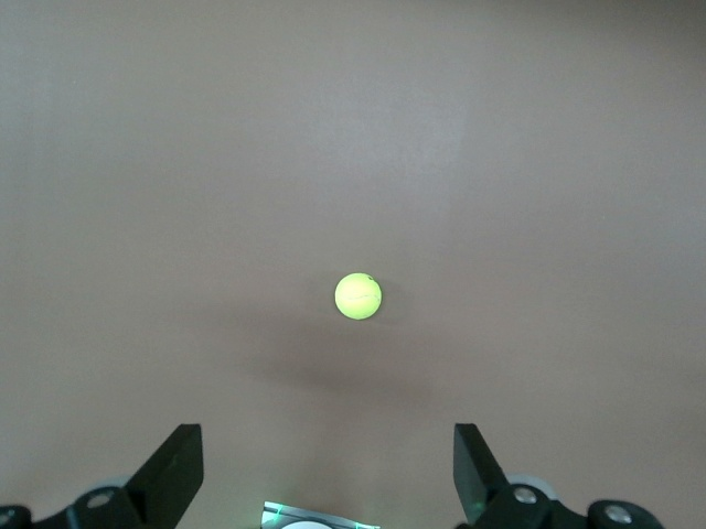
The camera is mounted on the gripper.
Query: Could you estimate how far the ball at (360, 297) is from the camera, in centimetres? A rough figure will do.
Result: 59 cm
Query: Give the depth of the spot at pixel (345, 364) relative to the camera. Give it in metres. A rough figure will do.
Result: 0.66 m
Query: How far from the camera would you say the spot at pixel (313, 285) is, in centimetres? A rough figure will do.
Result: 64 cm
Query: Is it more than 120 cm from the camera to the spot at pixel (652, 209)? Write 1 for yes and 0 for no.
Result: 0
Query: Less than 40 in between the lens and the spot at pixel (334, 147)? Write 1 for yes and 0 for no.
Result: 1
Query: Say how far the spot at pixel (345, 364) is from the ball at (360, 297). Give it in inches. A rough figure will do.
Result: 5 in
